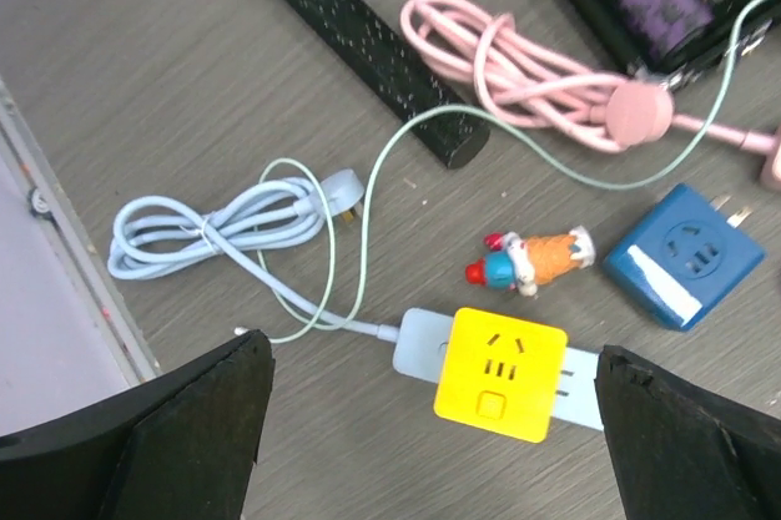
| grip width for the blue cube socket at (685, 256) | 6.3 cm. |
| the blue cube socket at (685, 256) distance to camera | 28.7 cm. |
